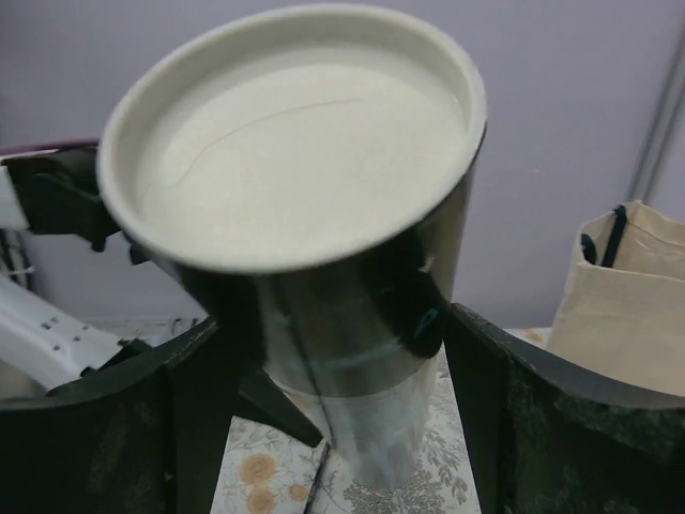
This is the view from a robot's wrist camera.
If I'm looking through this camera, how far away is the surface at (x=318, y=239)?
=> It's 3.0 inches away.
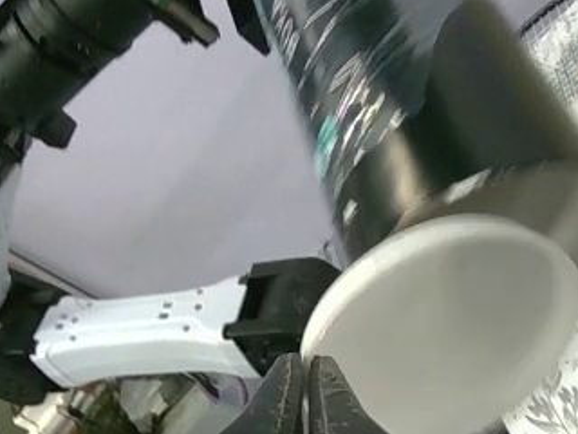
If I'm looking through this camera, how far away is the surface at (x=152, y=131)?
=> It's 30.1 inches away.
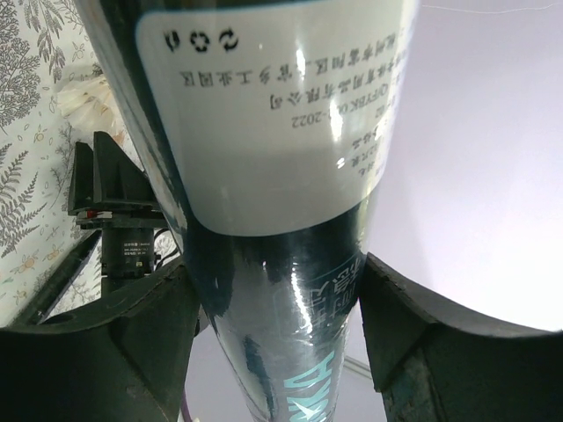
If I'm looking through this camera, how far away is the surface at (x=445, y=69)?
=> It's 23.5 inches away.
